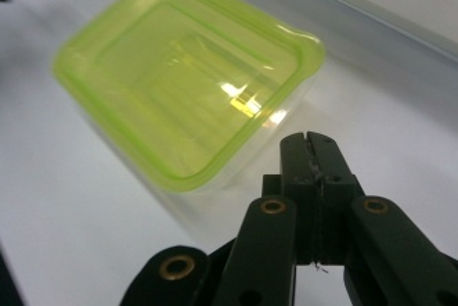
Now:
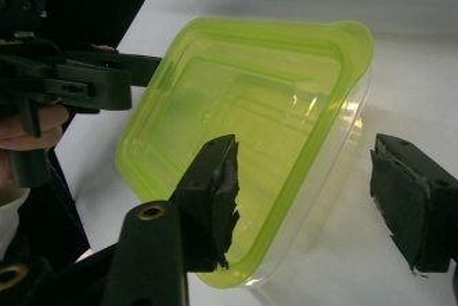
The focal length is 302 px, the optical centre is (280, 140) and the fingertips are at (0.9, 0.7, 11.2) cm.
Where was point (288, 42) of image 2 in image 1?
[264, 31]
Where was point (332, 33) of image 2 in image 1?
[299, 40]
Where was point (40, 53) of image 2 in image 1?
out of view
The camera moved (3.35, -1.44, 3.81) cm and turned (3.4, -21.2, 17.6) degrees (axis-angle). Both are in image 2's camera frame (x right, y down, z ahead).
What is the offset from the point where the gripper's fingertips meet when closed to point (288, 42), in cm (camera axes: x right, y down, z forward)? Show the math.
Same point in image 1: (264, 31)
Lens distortion: small
Corrected for the turn = (264, 31) rotated by (-3.4, 21.2, -17.6) degrees = (346, 41)
Parallax in x = 346 - 288 = 58 px
Pixels from centre = 346 - 280 = 66 px
Depth = (focal length · move right - pixels from centre · move ahead) / parallax = (302 · 3.35 - 66 · 3.81) / 58 = (1011.7 - 251.46) / 58 = 760.24 / 58 = 13.1 cm
Right of the camera = (x - centre x) · depth / focal length = (288 - 280) · 13.1 / 302 = 0.3 cm
Down from the camera = (y - centre y) · depth / focal length = (42 - 140) · 13.1 / 302 = -4.3 cm
From the fingertips = (right, down, depth) - fingertips = (0.3, -4.3, 13.1) - (0.9, 0.7, 11.2) = (-0.6, -5.0, 1.9) cm
Between the fingers? no
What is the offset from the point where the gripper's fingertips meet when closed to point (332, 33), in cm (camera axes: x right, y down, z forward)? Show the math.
Same point in image 1: (299, 40)
Lens distortion: small
Corrected for the turn = (299, 40) rotated by (-3.4, 21.2, -17.6) degrees = (384, 34)
Parallax in x = 384 - 332 = 52 px
Pixels from centre = 384 - 280 = 104 px
Depth = (focal length · move right - pixels from centre · move ahead) / parallax = (302 · 3.35 - 104 · 3.81) / 52 = (1011.7 - 396.24) / 52 = 615.46 / 52 = 11.8 cm
Right of the camera = (x - centre x) · depth / focal length = (332 - 280) · 11.8 / 302 = 2.0 cm
Down from the camera = (y - centre y) · depth / focal length = (33 - 140) · 11.8 / 302 = -4.2 cm
From the fingertips = (right, down, depth) - fingertips = (2.0, -4.2, 11.8) - (0.9, 0.7, 11.2) = (1.1, -4.9, 0.6) cm
Between the fingers? no
